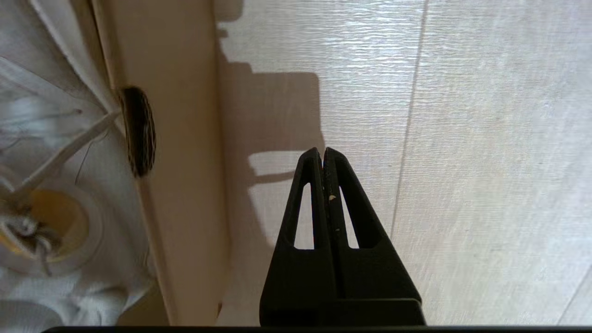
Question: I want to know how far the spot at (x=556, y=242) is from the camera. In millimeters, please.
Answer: 270 millimeters

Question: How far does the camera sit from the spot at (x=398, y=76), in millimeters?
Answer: 204 millimeters

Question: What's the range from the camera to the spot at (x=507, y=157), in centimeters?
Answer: 23.3 centimeters

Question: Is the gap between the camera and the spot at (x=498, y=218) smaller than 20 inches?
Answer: yes

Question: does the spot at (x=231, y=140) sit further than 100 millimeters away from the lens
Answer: yes

